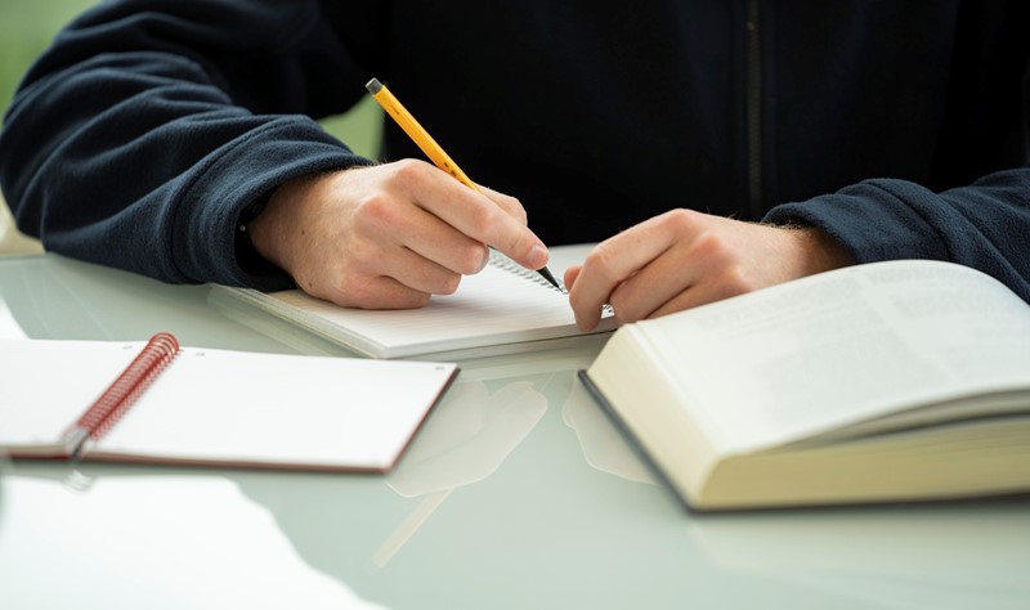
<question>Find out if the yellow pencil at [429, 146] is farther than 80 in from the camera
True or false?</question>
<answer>false</answer>
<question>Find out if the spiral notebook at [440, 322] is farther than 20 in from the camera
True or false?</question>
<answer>true</answer>
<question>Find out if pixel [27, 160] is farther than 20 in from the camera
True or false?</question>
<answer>true</answer>
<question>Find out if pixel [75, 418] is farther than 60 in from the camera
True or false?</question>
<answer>false</answer>
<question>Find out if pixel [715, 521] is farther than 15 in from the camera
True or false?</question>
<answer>true</answer>
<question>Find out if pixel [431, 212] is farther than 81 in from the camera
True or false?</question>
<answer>false</answer>
